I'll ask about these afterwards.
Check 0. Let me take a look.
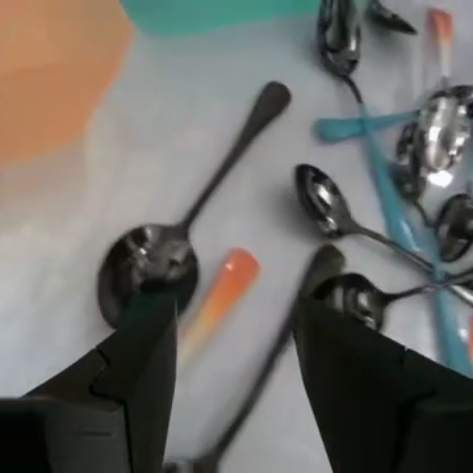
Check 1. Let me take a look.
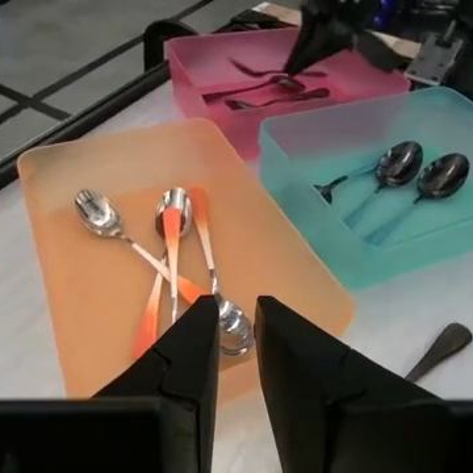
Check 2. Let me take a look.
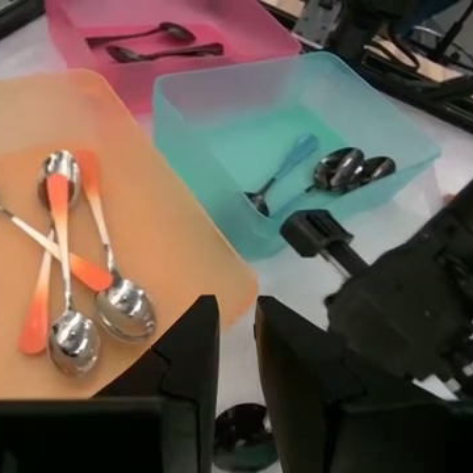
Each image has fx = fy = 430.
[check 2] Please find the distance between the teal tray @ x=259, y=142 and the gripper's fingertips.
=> That's about 0.385 m.
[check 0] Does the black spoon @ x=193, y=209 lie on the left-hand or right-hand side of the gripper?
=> The answer is left.
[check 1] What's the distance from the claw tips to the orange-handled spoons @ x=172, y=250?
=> 0.263 m from the fingertips.
